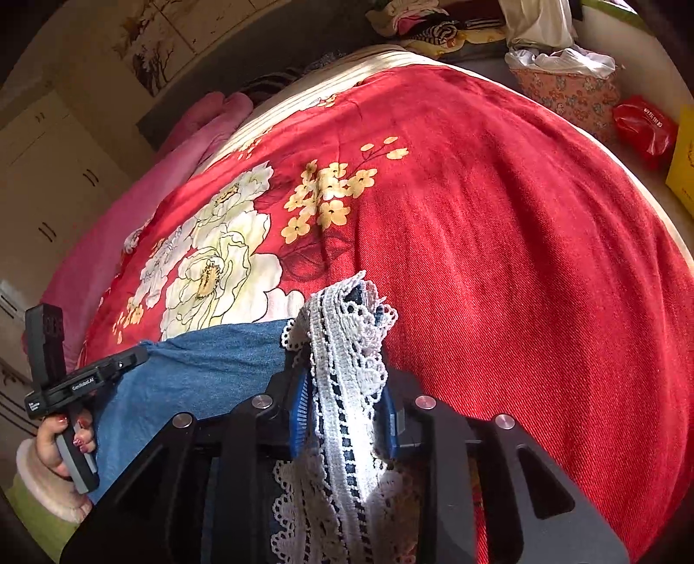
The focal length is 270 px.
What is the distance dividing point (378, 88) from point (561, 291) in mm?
402

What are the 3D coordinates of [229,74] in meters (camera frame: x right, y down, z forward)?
(-0.819, -1.491, 1.315)

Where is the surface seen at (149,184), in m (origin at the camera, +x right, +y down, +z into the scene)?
(-0.634, -0.327, 0.651)

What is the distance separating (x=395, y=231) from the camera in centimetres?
14.4

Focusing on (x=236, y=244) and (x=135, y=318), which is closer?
(x=236, y=244)

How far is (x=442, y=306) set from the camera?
10.9 cm

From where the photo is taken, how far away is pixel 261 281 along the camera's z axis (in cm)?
18.2

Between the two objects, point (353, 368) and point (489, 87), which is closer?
point (353, 368)

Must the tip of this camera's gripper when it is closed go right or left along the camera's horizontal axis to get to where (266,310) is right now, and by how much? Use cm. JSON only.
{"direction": "left", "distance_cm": 5.1}

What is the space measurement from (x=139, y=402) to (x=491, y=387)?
0.789ft

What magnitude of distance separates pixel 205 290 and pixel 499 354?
0.225 metres

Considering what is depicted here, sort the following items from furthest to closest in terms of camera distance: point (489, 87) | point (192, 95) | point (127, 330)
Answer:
1. point (192, 95)
2. point (127, 330)
3. point (489, 87)

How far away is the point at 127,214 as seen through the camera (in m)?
0.596

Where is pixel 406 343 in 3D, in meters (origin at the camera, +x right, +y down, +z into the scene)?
(0.026, 0.024, 0.107)

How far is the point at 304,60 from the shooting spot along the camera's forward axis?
1.214 meters

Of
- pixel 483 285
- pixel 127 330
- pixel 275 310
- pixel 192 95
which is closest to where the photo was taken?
pixel 483 285

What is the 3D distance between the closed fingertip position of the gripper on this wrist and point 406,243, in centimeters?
6.6

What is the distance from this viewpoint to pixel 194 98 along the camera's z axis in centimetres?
142.4

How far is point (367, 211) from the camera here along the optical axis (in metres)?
0.164

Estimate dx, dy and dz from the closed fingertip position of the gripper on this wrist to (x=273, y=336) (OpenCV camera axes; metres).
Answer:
(-0.039, -0.009, 0.008)

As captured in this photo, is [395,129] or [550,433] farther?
[395,129]

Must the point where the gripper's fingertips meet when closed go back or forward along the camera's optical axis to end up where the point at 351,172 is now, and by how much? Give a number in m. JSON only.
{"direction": "forward", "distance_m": 0.071}

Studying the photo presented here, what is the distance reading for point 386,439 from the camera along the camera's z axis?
2.64 inches

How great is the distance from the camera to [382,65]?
1.804 ft

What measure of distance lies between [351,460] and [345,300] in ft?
0.175

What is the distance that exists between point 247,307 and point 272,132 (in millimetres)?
413

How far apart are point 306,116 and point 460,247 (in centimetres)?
43.8
